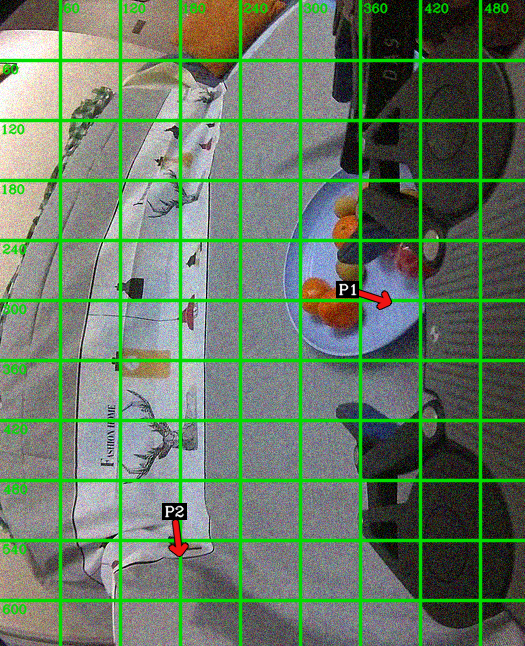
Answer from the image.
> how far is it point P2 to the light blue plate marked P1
467 millimetres
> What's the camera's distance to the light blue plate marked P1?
241 millimetres
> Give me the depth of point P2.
366 millimetres
